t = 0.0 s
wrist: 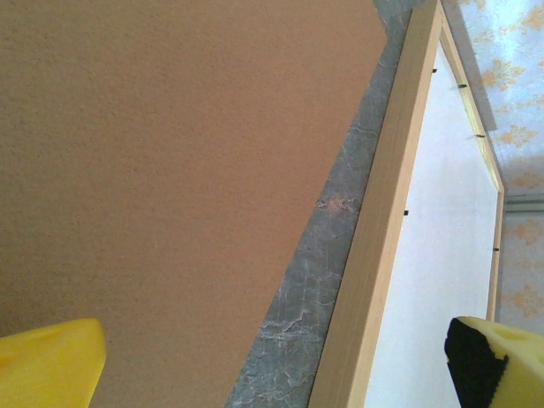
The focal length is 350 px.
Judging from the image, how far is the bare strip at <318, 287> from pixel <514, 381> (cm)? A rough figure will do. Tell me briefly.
Just about 15 centimetres.
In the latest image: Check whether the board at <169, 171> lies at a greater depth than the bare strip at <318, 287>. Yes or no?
no
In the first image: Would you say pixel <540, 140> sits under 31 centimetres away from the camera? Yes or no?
no
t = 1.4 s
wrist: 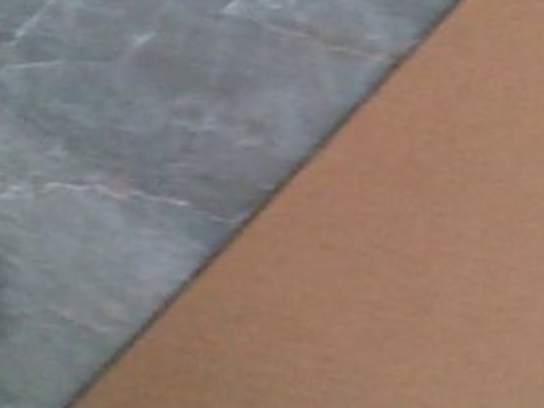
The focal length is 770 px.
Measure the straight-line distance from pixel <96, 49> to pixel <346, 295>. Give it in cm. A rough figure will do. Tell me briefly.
Roughly 7 centimetres in a straight line.
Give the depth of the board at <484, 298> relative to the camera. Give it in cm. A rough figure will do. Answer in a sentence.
It's roughly 18 centimetres from the lens.
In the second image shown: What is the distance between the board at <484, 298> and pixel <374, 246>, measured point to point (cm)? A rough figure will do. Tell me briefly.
Close to 3 centimetres.
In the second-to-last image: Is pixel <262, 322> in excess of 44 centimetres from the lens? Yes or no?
no
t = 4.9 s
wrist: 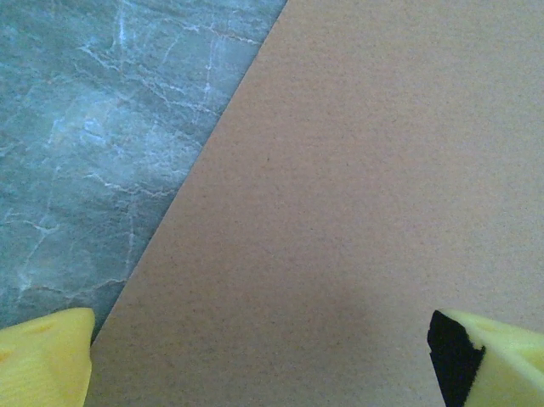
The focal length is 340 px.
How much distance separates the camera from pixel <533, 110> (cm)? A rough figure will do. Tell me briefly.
16 centimetres, roughly.
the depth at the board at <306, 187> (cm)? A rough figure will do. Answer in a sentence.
It's about 12 centimetres away.
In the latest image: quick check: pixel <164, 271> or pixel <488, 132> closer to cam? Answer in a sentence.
The closer one is pixel <164, 271>.
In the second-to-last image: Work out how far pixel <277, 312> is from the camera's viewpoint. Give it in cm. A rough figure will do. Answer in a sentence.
I'd say 15 centimetres.
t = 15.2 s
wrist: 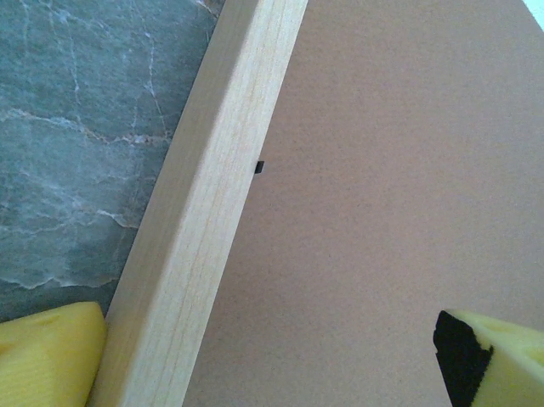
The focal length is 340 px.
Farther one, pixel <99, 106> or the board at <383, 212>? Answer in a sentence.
The board at <383, 212> is the farther one.
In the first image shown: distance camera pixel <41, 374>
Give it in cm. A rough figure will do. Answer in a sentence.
Its depth is about 7 centimetres.
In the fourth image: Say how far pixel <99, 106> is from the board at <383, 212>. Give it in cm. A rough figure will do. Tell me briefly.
approx 16 centimetres
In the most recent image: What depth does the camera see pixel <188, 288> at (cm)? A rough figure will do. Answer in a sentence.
I'd say 9 centimetres.
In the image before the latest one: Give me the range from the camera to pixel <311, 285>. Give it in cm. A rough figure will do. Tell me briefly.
Depth: 11 centimetres.
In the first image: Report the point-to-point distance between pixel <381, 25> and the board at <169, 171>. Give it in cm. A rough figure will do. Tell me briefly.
Roughly 24 centimetres in a straight line.
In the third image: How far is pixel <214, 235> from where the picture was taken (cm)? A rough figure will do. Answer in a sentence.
The depth is 10 centimetres.
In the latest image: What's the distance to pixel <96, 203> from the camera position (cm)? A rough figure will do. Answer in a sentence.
Its depth is about 10 centimetres.
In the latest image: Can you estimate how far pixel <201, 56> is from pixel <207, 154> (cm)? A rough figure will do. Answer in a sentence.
That's roughly 5 centimetres.
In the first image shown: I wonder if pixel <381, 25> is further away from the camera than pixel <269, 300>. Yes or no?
yes
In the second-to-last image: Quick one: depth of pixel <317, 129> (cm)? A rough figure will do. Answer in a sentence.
The camera is 12 centimetres from pixel <317, 129>.
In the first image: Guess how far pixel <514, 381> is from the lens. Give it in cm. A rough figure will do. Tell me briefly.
Maybe 7 centimetres.
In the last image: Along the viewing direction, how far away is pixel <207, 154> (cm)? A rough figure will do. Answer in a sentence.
It's 9 centimetres away.
